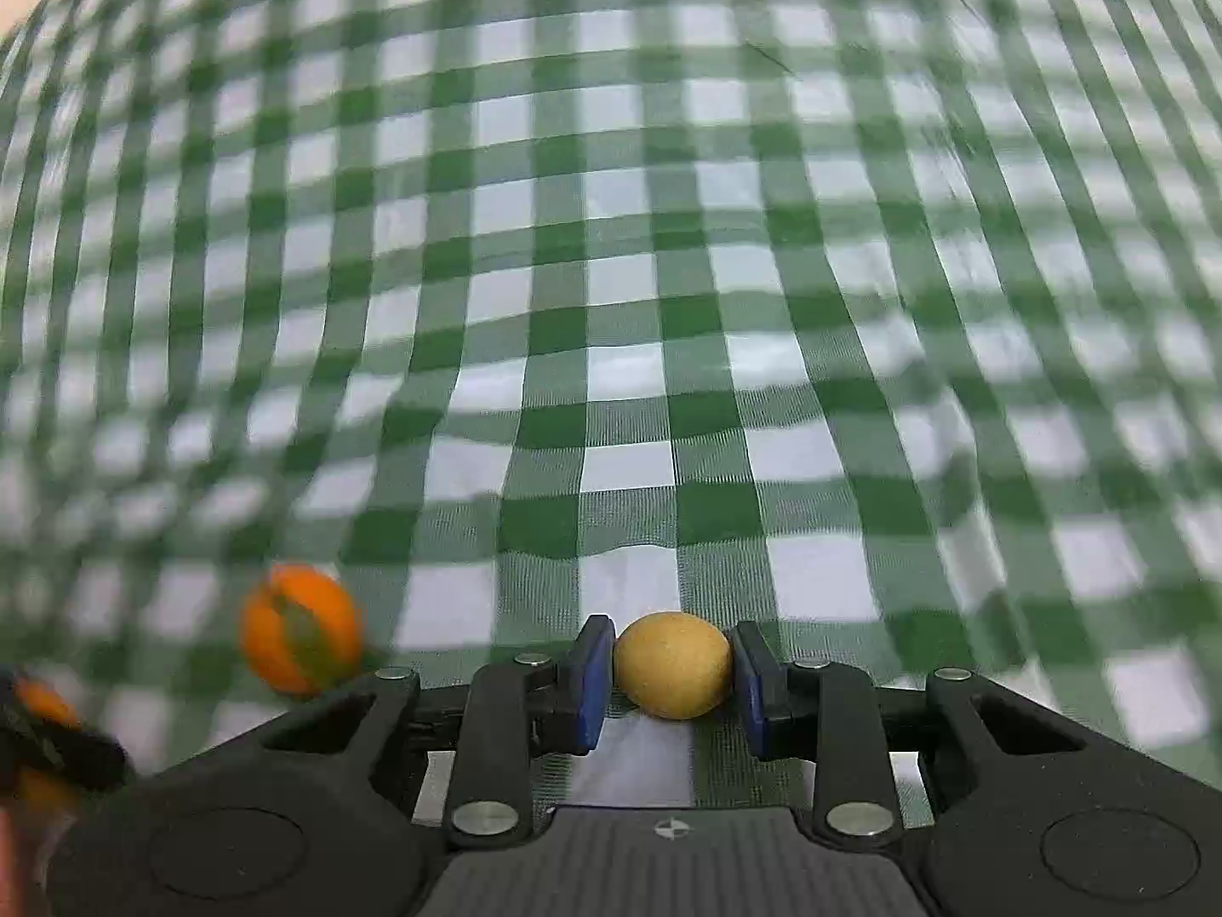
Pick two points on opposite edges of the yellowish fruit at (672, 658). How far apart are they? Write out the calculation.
True span ≈ 2.2 cm
Edges: (672, 612), (672, 719)
Span in the image = 719 - 612 = 107 px
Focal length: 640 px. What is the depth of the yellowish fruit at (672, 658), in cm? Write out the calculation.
Distance = focal length * true span / span in the image = 640 * 2.2 / 107 = 13.2 cm
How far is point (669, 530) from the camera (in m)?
0.19
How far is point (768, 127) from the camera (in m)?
0.31
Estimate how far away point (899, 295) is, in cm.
27.4
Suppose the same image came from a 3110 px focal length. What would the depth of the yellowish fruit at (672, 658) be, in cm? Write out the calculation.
Distance = focal length * true span / span in the image = 3110 * 2.2 / 107 = 63.9 cm
